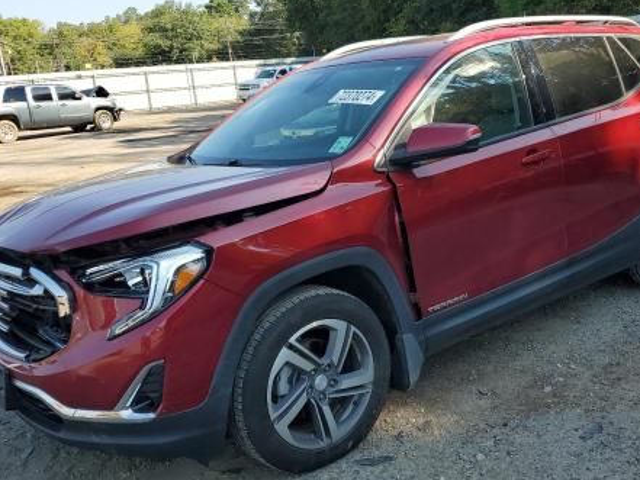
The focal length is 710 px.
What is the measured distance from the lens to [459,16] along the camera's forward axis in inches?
1488

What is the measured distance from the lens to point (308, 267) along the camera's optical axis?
292 centimetres

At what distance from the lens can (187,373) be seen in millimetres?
2682

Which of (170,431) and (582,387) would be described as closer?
(170,431)

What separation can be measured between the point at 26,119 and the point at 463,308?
78.1ft

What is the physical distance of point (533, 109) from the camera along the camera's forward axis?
3818 millimetres

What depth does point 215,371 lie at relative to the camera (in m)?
2.74

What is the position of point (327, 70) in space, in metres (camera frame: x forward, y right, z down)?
(4.09, 0.04, -0.98)

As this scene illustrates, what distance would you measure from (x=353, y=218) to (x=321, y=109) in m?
0.90

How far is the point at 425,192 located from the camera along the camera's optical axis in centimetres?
327

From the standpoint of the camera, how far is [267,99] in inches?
167

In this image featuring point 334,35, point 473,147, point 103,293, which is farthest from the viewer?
point 334,35

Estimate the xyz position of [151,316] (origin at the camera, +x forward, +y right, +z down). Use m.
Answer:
(2.62, -0.62, 0.28)

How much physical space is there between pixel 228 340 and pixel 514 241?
1674 millimetres

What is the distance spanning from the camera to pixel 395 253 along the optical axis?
320 centimetres

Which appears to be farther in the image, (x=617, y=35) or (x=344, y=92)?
(x=617, y=35)

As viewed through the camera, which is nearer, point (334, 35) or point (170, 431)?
point (170, 431)

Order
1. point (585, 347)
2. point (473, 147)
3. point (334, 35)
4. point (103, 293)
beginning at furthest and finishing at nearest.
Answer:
point (334, 35) > point (585, 347) > point (473, 147) > point (103, 293)

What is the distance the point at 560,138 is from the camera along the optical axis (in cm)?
385

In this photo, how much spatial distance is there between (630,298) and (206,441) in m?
3.21

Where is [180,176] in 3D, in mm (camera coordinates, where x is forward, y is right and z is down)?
(3352, -652, -299)

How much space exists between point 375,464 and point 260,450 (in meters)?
0.56

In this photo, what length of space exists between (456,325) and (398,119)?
104 cm
